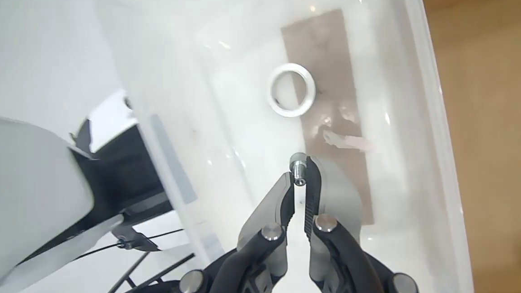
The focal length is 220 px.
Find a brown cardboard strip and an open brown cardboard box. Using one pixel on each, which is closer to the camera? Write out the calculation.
Brown cardboard strip: pixel (332, 56), depth ≈ 20.5 cm
Open brown cardboard box: pixel (495, 123), depth ≈ 18.3 cm
Comparison: 18.3 < 20.5
Answer: open brown cardboard box
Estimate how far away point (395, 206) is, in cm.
22.9
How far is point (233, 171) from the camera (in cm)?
26.1
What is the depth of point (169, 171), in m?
0.169
